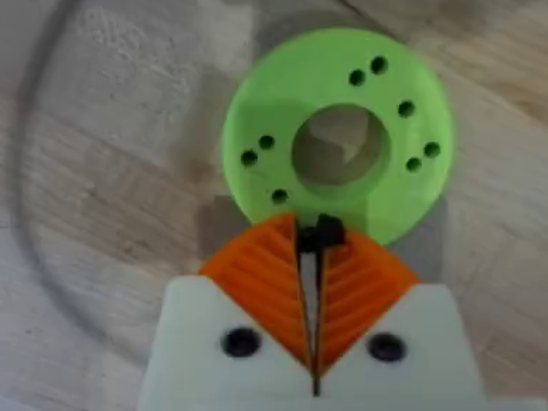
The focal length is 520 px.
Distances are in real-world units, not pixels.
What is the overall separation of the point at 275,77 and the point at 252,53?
21 mm

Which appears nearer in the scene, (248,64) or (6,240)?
(248,64)

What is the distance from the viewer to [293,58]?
0.589 feet

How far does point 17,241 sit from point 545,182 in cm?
22.5

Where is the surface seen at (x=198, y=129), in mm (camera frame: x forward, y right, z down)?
(206, -29, -30)

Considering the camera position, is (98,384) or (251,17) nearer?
(251,17)

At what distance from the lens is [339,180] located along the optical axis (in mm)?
211

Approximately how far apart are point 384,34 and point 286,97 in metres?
0.05

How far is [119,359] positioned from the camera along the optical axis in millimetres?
244

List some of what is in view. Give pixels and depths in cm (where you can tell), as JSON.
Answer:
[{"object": "small dark screw", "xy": [322, 227]}, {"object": "lime-green disc", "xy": [339, 146], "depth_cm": 20.8}]

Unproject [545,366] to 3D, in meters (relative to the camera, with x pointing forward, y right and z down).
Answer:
(0.255, 0.138, 0.082)

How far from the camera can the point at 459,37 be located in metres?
0.20

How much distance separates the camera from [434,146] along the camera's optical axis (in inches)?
7.70

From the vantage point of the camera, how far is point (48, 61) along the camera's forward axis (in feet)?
0.64

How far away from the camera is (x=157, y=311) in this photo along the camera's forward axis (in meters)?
0.23

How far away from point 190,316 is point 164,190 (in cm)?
7.6

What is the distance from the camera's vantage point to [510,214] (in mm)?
224
